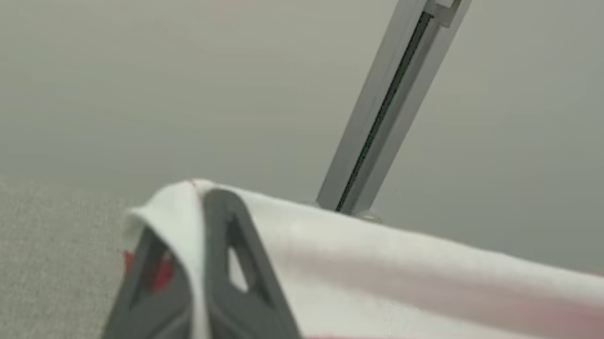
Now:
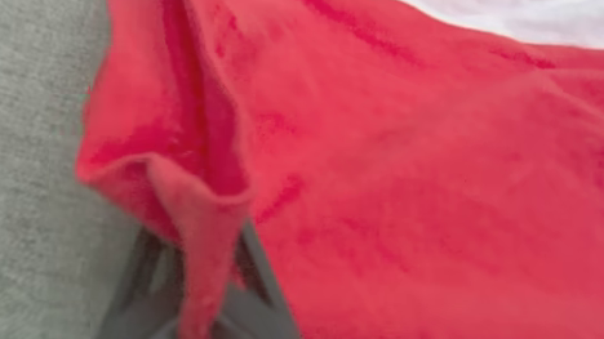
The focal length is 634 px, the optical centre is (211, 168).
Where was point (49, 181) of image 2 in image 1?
out of view
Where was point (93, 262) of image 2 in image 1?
out of view
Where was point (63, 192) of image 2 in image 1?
out of view
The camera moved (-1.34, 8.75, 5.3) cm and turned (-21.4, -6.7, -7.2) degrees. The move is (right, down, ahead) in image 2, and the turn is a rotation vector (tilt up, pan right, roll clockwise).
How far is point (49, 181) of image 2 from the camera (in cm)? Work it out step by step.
In image 1: out of view, so can't triangulate
Estimated depth ≈ 12.5 cm
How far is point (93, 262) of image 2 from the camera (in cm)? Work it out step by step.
In image 1: out of view, so can't triangulate
Estimated depth ≈ 11.8 cm
